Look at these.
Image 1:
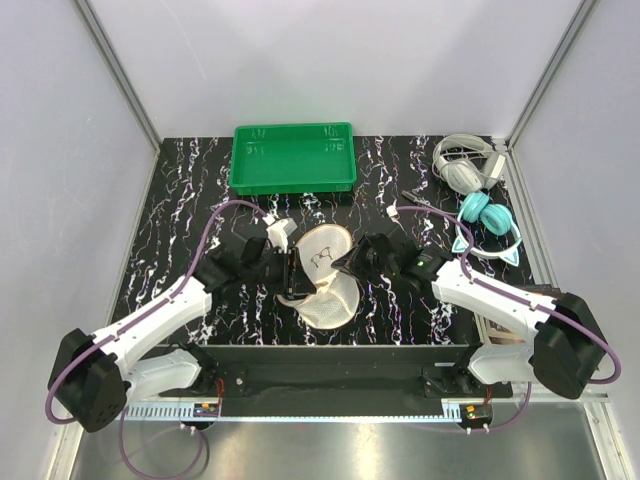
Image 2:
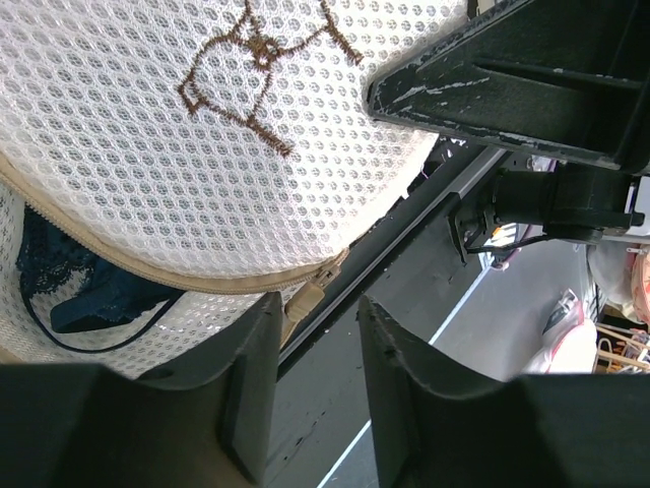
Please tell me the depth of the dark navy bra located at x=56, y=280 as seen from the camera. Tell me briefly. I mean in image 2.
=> Maybe 19.6 cm.
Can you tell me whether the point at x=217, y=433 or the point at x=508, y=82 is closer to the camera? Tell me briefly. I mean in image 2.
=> The point at x=217, y=433 is closest.
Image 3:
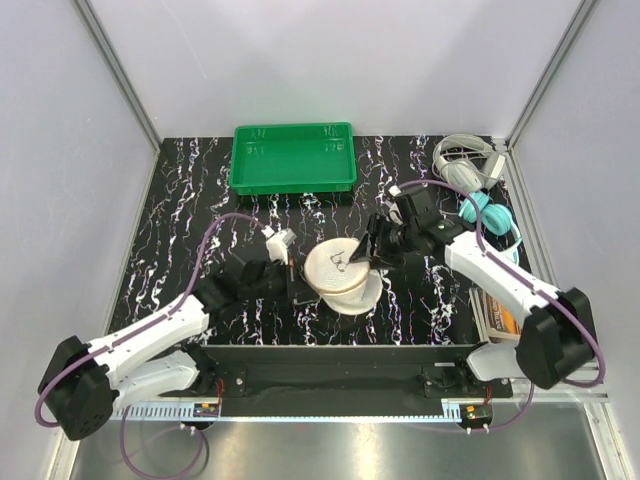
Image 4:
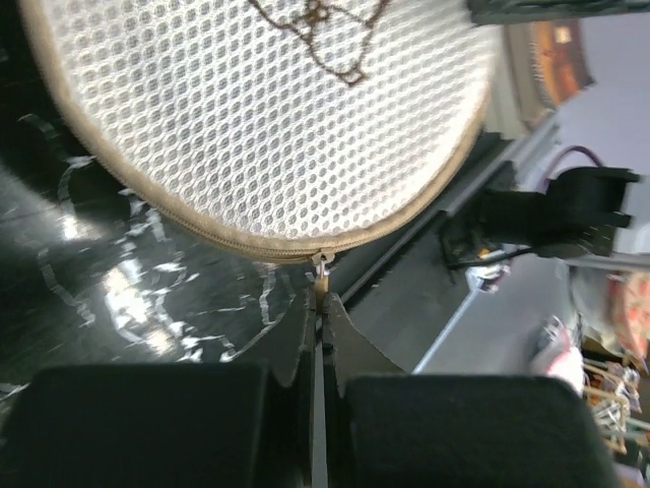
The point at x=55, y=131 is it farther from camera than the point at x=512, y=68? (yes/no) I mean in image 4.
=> no
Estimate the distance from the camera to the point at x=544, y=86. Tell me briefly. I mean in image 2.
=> It's 12.7 cm away.
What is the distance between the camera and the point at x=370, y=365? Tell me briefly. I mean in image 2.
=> 11.5 cm, roughly.
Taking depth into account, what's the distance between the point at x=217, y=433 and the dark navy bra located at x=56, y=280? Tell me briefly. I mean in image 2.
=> Somewhere around 17.8 cm.
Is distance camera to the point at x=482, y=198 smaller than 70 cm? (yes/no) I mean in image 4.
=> yes
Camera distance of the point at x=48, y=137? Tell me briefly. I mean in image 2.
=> The depth is 10.8 cm.
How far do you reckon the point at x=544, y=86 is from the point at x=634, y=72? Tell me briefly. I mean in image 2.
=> I'd say 2.4 cm.
